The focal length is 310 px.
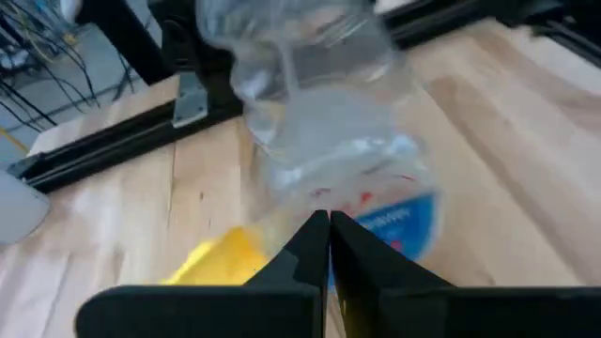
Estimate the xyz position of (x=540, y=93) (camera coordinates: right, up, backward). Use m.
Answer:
(0.222, 0.074, -0.281)

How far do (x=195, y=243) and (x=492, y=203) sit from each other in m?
0.274

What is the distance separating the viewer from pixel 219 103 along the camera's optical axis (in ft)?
1.328

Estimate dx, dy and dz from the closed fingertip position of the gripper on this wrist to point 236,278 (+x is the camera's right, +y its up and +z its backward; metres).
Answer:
(-0.062, -0.063, -0.126)

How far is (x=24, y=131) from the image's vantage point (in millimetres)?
2307

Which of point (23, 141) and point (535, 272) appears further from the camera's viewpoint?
point (23, 141)

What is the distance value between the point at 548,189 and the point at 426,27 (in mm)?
242

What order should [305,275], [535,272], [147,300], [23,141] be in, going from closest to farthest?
[147,300], [305,275], [535,272], [23,141]

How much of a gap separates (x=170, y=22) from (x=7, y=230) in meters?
0.337

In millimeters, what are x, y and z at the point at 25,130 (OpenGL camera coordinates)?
(-2144, 321, -2325)

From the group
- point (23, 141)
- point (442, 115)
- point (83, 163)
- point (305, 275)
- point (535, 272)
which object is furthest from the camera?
point (23, 141)

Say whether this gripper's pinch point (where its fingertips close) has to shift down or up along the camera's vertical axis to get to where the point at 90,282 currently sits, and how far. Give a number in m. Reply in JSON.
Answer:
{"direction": "down", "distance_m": 0.099}

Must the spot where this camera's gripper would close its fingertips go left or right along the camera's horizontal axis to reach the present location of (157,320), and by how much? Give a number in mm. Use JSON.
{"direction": "left", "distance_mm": 27}

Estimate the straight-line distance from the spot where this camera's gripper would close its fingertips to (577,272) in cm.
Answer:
20.2

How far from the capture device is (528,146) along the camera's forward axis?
258 millimetres

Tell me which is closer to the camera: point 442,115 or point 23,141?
point 442,115

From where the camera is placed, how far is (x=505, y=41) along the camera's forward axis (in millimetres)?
333

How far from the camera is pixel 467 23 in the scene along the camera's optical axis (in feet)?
1.224

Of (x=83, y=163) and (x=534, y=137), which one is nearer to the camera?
(x=534, y=137)

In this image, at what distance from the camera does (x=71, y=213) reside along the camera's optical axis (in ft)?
1.305

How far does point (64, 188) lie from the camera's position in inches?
17.22

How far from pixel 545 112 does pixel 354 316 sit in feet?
0.968

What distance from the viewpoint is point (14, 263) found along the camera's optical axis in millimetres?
376

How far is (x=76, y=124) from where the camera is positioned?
538 mm

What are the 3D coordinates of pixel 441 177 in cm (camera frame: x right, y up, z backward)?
(12.3, -0.5, -27.0)

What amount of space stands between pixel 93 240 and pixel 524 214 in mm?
440

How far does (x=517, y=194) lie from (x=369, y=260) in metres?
0.233
